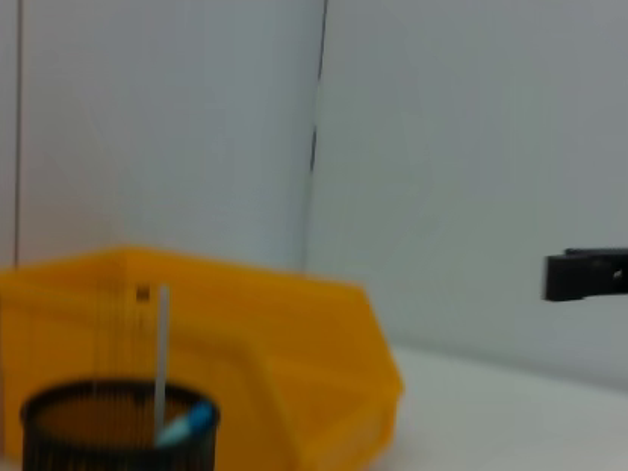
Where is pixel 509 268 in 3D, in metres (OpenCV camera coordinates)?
(0.170, 0.029, 0.819)

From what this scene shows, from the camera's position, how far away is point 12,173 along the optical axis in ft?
1.762

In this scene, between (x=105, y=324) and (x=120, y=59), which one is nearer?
(x=105, y=324)

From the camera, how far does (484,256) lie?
82.7 centimetres

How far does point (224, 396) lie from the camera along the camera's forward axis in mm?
459

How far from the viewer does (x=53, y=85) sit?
0.557 metres

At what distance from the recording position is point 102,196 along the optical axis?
0.615 metres

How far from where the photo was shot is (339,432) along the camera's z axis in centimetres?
48.3

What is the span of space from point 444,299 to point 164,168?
1.005 feet

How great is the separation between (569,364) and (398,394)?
0.998 feet

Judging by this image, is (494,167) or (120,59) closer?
(120,59)

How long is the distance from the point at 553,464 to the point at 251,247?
0.323 m

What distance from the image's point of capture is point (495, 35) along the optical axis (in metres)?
0.801

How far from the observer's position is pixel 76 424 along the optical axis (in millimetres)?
396

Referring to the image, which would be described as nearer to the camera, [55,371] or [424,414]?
[55,371]

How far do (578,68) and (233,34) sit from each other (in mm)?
283

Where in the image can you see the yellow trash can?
(273, 362)

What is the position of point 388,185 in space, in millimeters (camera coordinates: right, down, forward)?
(68, -46, 859)
